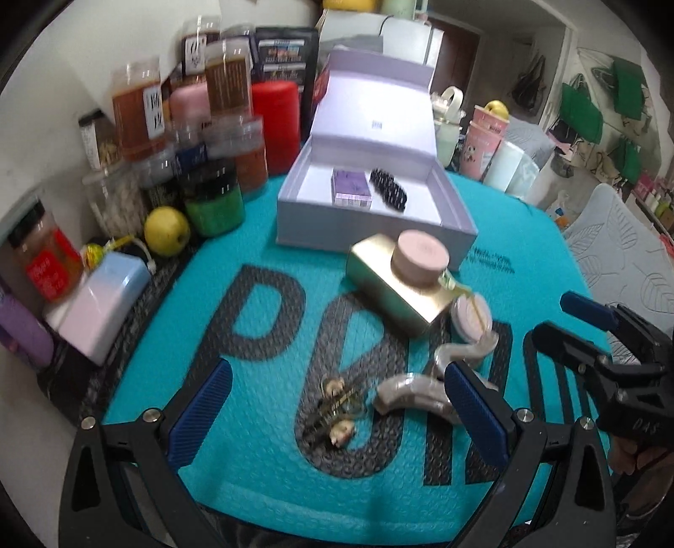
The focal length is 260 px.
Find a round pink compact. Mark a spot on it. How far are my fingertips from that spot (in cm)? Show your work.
Where the fingertips would meet: at (334, 352), depth ≈ 13.1 cm
Round pink compact: at (420, 259), depth ≈ 20.7 cm
Forward = object depth - fingertip depth = 20.7 - 13.1 = 7.6 cm
Right of the fingertips ≈ 7.1 cm
Down from the fingertips ≈ -5.6 cm
Distance = √(forward² + right² + down²) = √(7.6² + 7.1² + (-5.6)²) = 11.8 cm
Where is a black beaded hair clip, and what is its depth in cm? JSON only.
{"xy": [391, 193], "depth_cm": 34.9}
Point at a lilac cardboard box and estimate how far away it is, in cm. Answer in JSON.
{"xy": [373, 120], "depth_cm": 39.4}
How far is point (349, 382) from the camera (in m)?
0.196
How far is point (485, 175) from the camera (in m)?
0.498
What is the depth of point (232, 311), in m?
0.224
